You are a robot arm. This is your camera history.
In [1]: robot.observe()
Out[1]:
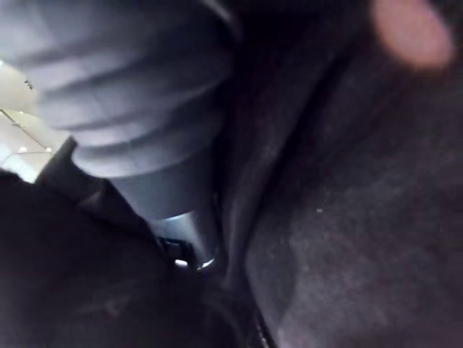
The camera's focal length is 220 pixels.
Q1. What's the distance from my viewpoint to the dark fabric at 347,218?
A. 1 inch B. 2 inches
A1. B

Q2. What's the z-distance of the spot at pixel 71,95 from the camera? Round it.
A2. 2 inches.

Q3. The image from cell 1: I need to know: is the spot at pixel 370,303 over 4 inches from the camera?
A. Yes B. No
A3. B

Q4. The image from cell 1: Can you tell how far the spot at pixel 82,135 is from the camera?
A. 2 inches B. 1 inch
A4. A

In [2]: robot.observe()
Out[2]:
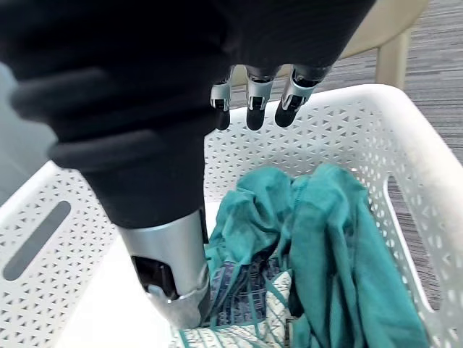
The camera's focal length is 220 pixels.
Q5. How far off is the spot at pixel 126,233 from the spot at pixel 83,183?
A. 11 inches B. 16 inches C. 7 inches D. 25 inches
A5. A

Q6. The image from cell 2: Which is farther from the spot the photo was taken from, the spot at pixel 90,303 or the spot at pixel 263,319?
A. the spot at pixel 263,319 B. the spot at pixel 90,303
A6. B

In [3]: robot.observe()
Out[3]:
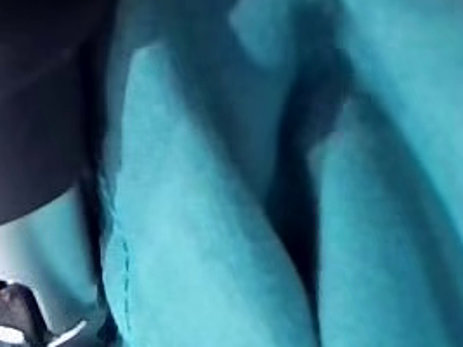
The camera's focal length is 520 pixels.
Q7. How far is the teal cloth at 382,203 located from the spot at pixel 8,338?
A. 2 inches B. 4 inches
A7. A

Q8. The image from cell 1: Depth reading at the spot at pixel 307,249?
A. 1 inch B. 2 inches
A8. B

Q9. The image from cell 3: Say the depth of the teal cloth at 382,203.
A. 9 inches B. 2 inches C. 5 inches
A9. B

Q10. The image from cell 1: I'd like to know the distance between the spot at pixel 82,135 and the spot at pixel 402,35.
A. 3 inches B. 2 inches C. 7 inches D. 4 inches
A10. A

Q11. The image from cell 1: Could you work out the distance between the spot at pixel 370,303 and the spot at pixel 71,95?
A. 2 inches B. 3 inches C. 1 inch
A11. B

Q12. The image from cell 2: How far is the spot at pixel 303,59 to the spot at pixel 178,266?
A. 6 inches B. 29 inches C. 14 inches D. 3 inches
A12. D

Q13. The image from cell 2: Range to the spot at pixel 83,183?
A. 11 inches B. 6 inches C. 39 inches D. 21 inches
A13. A

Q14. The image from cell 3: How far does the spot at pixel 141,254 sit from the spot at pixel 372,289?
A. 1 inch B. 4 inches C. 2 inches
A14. A

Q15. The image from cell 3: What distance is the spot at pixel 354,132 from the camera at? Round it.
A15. 2 inches.

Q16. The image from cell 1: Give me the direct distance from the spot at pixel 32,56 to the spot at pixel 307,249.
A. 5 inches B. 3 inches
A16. B

